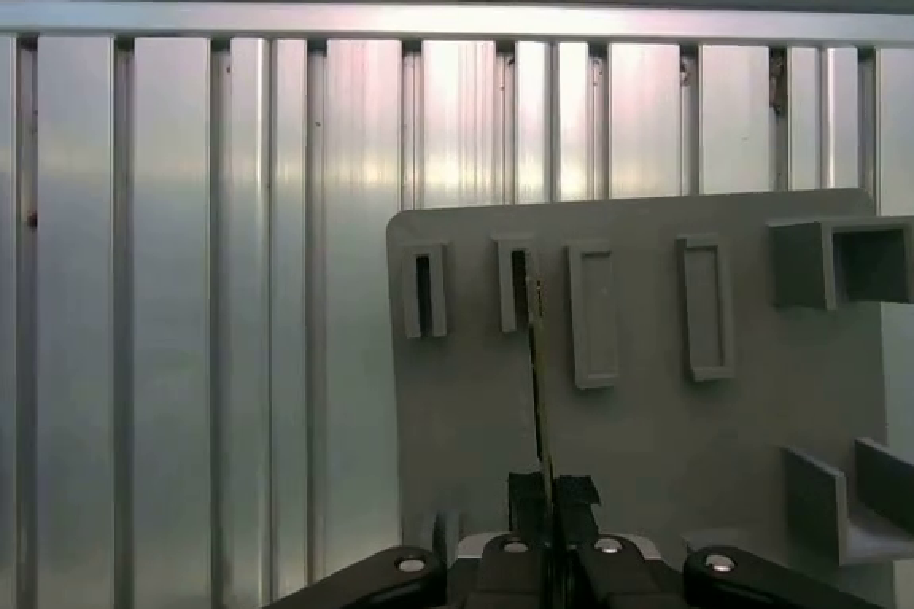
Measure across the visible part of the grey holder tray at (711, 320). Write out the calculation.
Actual size ~ 20.5 cm
Edge pixels: (399, 415), (883, 391)
Size in pixels = sqrt((883 - 399)**2 + (415 - 391)**2) = 485 px
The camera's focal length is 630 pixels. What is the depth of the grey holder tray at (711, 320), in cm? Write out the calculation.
Depth = focal length * actual size / size in pixels = 630 * 20.5 / 485 = 26.6 cm
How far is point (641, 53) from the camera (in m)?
0.270
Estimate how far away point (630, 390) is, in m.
0.261
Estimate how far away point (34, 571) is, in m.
0.259
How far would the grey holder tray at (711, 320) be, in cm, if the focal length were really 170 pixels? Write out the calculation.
Depth = focal length * actual size / size in pixels = 170 * 20.5 / 485 = 7.2 cm
